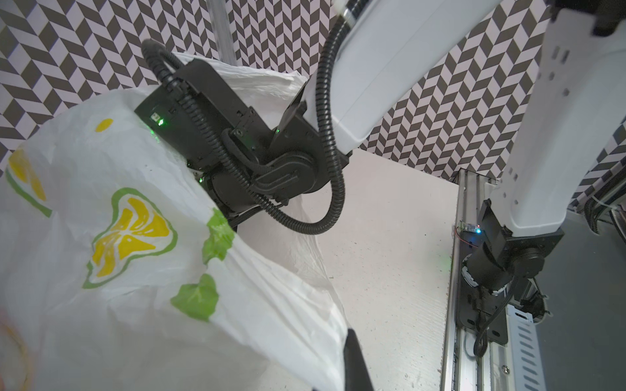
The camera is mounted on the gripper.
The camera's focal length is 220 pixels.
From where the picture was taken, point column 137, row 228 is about 160 mm away.
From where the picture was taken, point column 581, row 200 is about 455 mm away.
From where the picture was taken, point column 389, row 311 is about 312 mm away.
